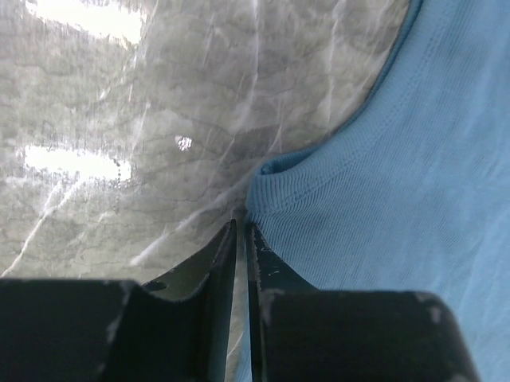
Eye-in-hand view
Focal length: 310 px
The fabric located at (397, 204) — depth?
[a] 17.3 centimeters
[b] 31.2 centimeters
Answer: [a] 17.3 centimeters
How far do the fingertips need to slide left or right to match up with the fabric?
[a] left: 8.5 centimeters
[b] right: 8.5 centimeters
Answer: [b] right: 8.5 centimeters
